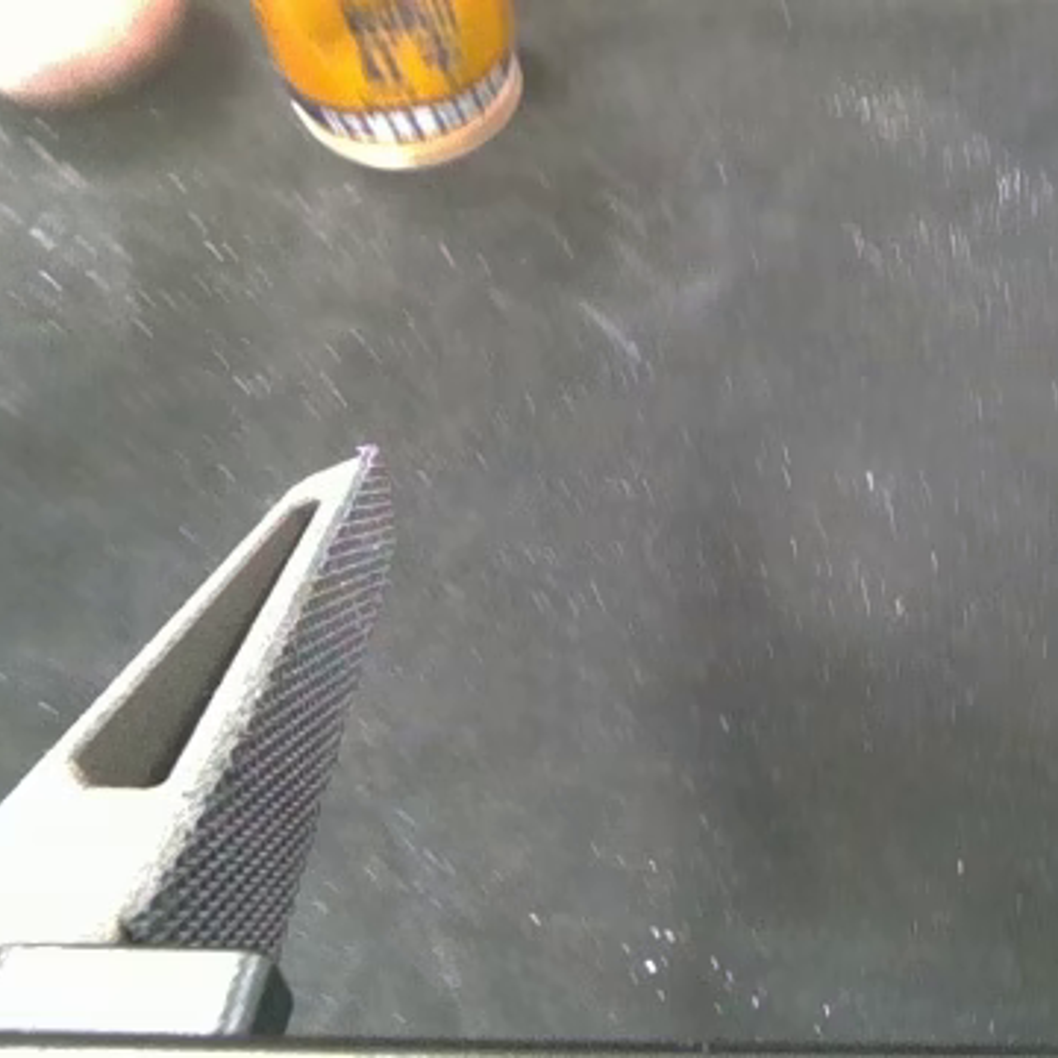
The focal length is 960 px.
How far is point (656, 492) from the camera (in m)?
0.218
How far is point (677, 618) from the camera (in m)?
0.205
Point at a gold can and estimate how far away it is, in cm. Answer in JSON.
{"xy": [386, 66], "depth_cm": 23.4}
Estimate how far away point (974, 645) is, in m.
0.204
